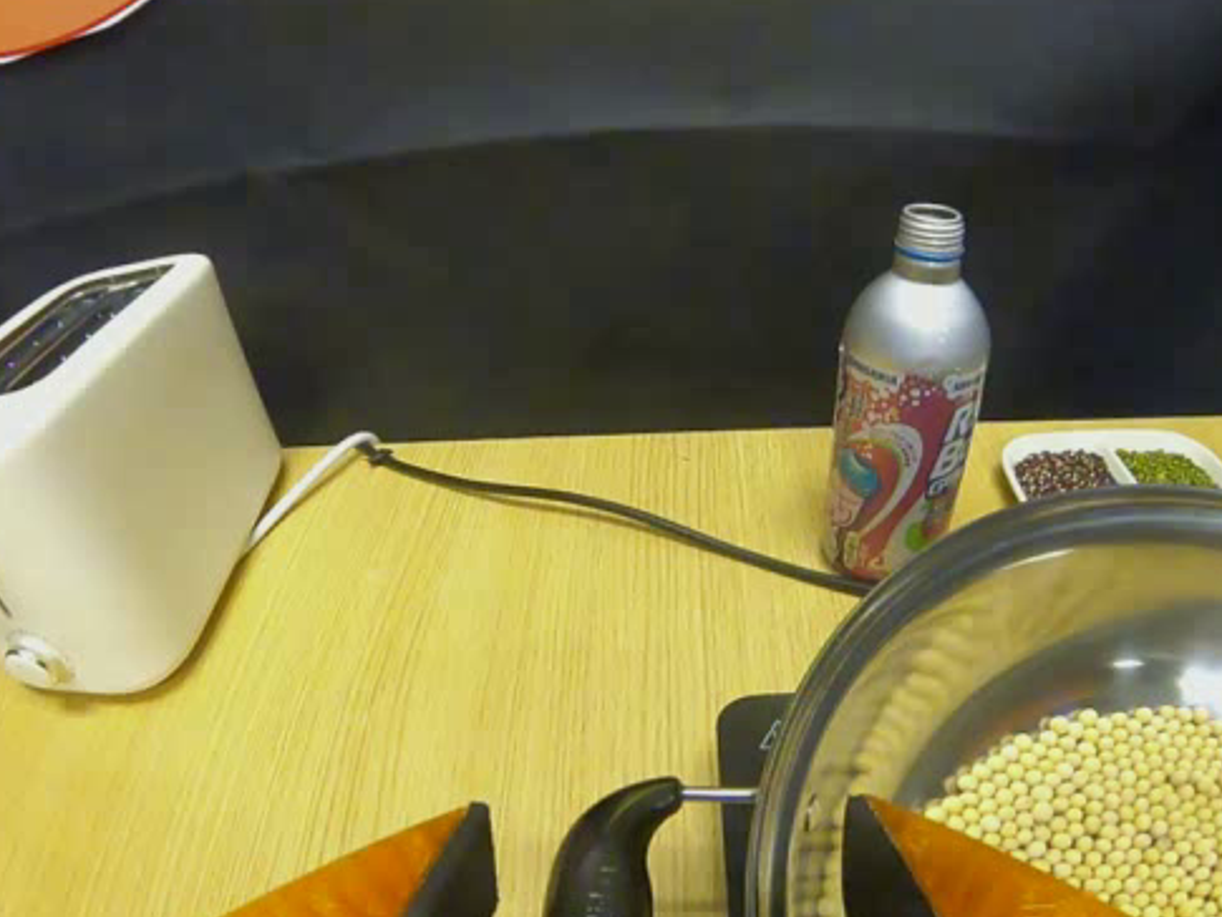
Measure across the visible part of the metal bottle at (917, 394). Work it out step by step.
True size ≈ 5.9 cm
Edge pixels: (838, 386), (981, 401)
Size in pixels = √((981 - 838)² + (401 - 386)²) = 144 px
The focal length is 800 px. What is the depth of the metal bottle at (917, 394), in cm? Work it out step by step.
Distance from the camera = focal length · true size / size in pixels = 800 · 5.9 / 144 = 32.8 cm
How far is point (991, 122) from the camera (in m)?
0.492
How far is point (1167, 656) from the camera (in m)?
0.228
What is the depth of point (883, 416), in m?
0.315
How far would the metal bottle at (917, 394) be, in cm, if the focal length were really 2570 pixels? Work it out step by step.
Distance from the camera = focal length · true size / size in pixels = 2570 · 5.9 / 144 = 105.3 cm
